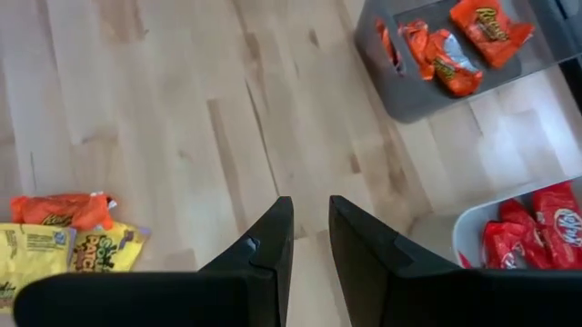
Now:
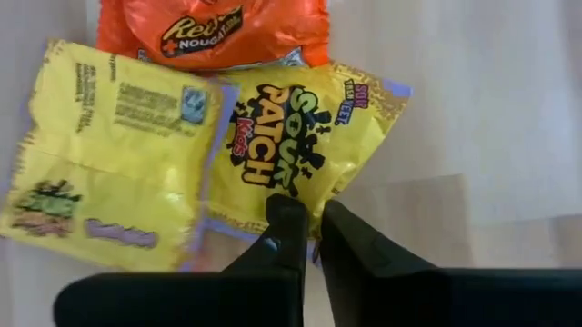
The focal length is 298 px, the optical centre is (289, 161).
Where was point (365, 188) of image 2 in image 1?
[145, 258]
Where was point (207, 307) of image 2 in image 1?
on the gripper
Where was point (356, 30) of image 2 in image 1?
[136, 194]
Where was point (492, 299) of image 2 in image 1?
on the gripper
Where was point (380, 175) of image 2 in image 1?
[151, 251]
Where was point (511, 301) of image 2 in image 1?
on the gripper
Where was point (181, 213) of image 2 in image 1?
hidden
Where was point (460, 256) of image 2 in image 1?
hidden
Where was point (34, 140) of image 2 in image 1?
out of view
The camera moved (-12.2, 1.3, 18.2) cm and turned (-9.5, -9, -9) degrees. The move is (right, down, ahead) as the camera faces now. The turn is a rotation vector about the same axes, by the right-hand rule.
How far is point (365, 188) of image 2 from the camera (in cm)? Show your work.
Same point in image 1: (145, 258)
Lens distortion: small
Corrected for the turn = (145, 258) rotated by (9.5, 9, 9) degrees = (194, 184)
Disparity in x = 194 − 365 = -171 px
Pixels from centre = 194 − 289 = -95 px
Depth = (focal length × move right − pixels from centre × move ahead) ÷ disparity = (298 × (-12.2) − (-95) × 18.2) ÷ (-171) = (-3635.6 − (-1729)) ÷ (-171) = -1906.6 ÷ (-171) = 11.1 cm
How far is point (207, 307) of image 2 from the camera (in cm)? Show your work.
Same point in image 1: it moves with the camera, so can't triangulate
Depth ≈ 3.5 cm
